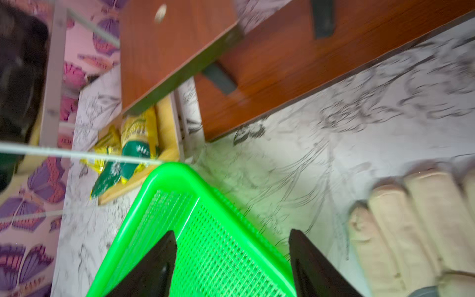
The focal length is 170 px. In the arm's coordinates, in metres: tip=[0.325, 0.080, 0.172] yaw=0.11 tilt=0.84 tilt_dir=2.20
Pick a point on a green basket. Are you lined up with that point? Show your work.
Green basket: pixel (228, 261)
Where the gripper would land if lowered vertically: (290, 210)
Offset right in the picture: about -0.099 m
Offset up in the picture: about -0.076 m
Picture right, in the arm's axes = (cos(yaw), sin(yaw)) = (cos(0.11), sin(0.11)) = (0.994, 0.110)
Picture up, in the arm's axes = (-sin(yaw), cos(yaw)) = (-0.110, 0.994)
Move = offset right * picture right + offset up * picture up = -0.099 * (0.994, 0.110) + (-0.076) * (-0.110, 0.994) = (-0.090, -0.086) m
Target = tip + move = (0.325, 0.080) + (-0.090, -0.086) = (0.235, -0.006) m
Length of the move = sqrt((-0.090)^2 + (-0.086)^2) = 0.124 m
Lined up (within 0.02 m)? 0.124 >= 0.02, so no
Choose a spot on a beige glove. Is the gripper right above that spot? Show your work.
Beige glove: pixel (413, 237)
Where the gripper would land if lowered vertically: (290, 210)
Offset right in the picture: about 0.119 m
Offset up in the picture: about -0.015 m
Picture right, in the arm's axes = (cos(yaw), sin(yaw)) = (cos(0.11), sin(0.11)) = (0.994, 0.110)
Picture up, in the arm's axes = (-sin(yaw), cos(yaw)) = (-0.110, 0.994)
Move = offset right * picture right + offset up * picture up = 0.119 * (0.994, 0.110) + (-0.015) * (-0.110, 0.994) = (0.120, -0.002) m
Target = tip + move = (0.325, 0.080) + (0.120, -0.002) = (0.445, 0.078) m
Length of the move = sqrt(0.120^2 + (-0.002)^2) = 0.120 m
Lined up (within 0.02 m)? 0.120 >= 0.02, so no
